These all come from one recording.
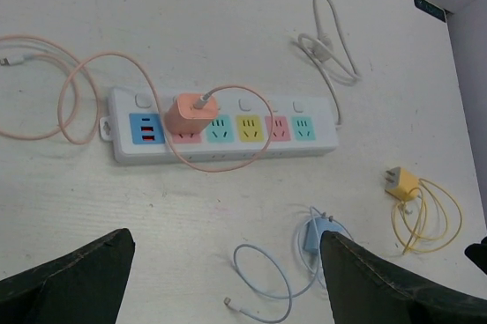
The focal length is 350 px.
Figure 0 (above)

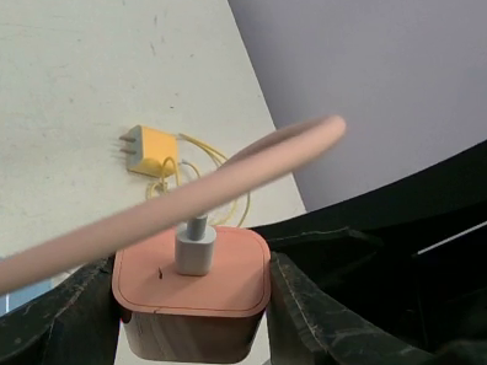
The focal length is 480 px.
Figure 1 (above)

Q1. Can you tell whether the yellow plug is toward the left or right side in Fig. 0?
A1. right

